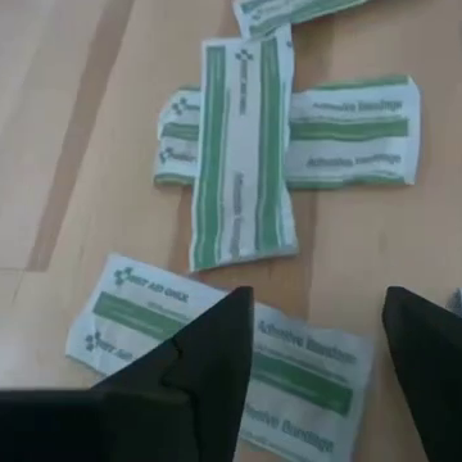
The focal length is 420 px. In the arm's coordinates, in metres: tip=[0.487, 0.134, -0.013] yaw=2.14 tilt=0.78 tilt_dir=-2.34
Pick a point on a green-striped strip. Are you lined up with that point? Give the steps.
Green-striped strip: pixel (276, 372)
Spot straight below the gripper: (321, 302)
Error right in the image ~ -0.011 m
Error up in the image ~ -0.018 m
Image right, in the arm's axes = (cos(yaw), sin(yaw)) = (cos(2.14), sin(2.14)) = (-0.539, 0.842)
Image up, in the arm's axes = (-sin(yaw), cos(yaw)) = (-0.842, -0.539)
Move = error right * image right + error up * image up = -0.011 * (-0.539, 0.842) + (-0.018) * (-0.842, -0.539) = (0.021, 0.000) m
Goal = tip + move = (0.487, 0.134) + (0.021, 0.000) = (0.508, 0.134) m
Length of the move = sqrt(0.021**2 + 0.000**2) = 0.021 m
Lined up (within 0.02 m)? 0.021 >= 0.02, so no
